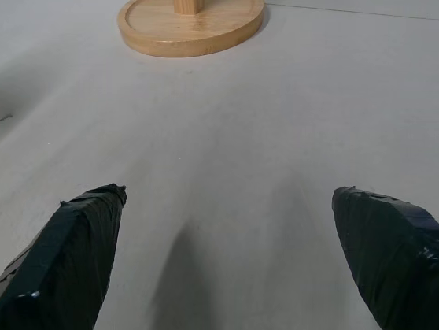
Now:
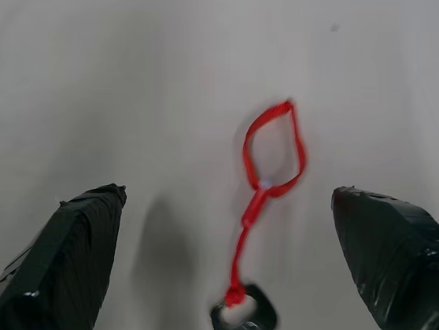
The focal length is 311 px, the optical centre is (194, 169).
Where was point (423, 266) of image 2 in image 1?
on the gripper
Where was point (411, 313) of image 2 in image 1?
on the gripper
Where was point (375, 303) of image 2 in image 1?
on the gripper
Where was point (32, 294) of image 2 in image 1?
on the gripper
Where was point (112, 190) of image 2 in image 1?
on the gripper
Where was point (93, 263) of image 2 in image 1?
on the gripper
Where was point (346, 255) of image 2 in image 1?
on the gripper
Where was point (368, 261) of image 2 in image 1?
on the gripper
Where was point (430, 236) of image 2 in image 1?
on the gripper
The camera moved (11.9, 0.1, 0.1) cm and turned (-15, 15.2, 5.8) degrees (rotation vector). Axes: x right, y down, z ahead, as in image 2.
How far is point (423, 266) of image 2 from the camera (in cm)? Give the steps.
Same point in image 1: it moves with the camera, so can't triangulate
Estimated depth ~ 6.0 cm
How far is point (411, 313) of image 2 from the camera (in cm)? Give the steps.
Same point in image 1: it moves with the camera, so can't triangulate
Estimated depth ~ 6.3 cm
